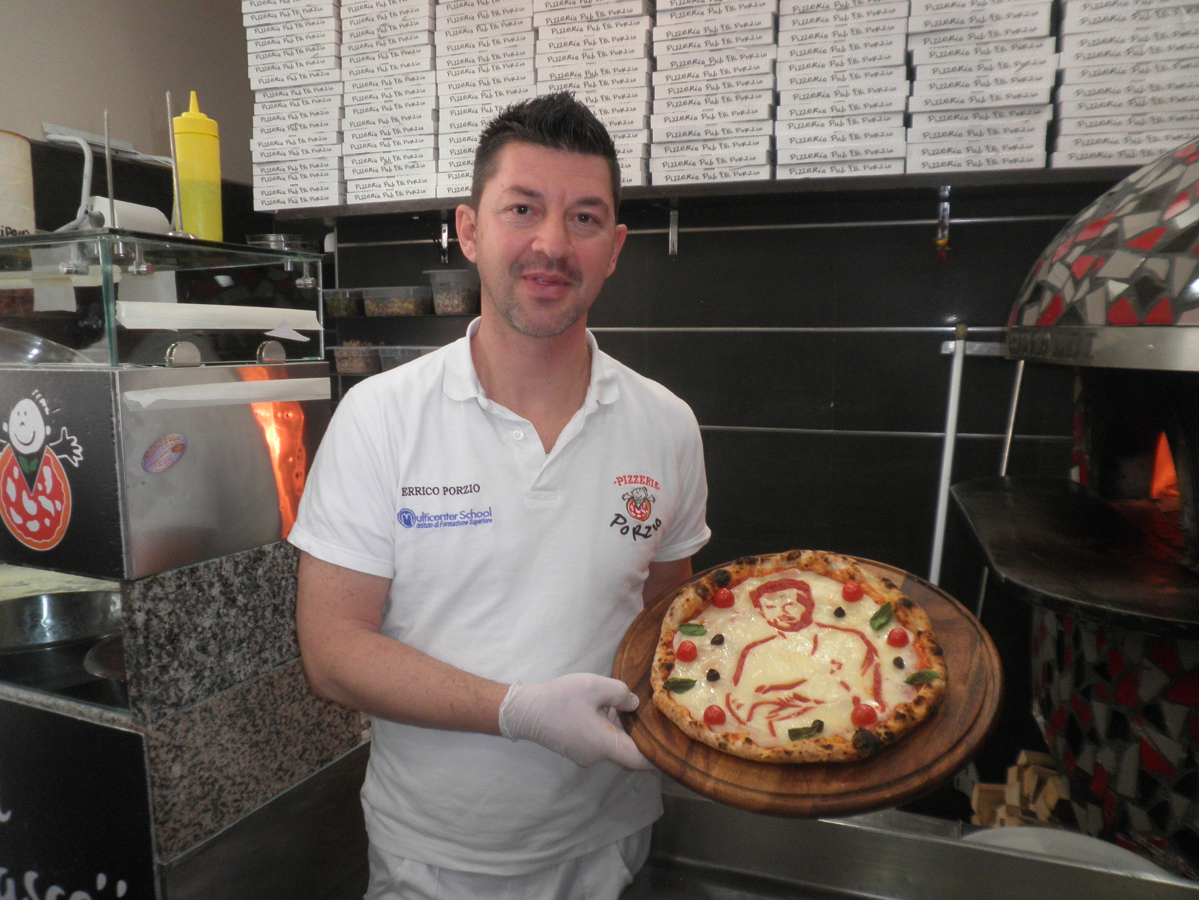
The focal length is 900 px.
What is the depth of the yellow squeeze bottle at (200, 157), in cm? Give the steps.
Edges: (192, 91), (205, 240)
Physical size ≈ 23.3 cm
Size in the image = sqrt((205 - 192)^2 + (240 - 91)^2) = 150 px
Depth = focal length * physical size / size in the image = 900 * 23.3 / 150 = 139.8 cm
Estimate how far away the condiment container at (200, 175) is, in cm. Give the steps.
Edges: (193, 91), (206, 239)
Physical size ≈ 23.4 cm
Size in the image = sqrt((206 - 193)^2 + (239 - 91)^2) = 149 px
Depth = focal length * physical size / size in the image = 900 * 23.4 / 149 = 141.3 cm
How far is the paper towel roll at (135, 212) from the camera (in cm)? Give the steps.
Edges: (92, 210), (171, 226)
Physical size ≈ 14.9 cm
Size in the image = sqrt((171 - 92)^2 + (226 - 210)^2) = 81 px
Depth = focal length * physical size / size in the image = 900 * 14.9 / 81 = 165.6 cm
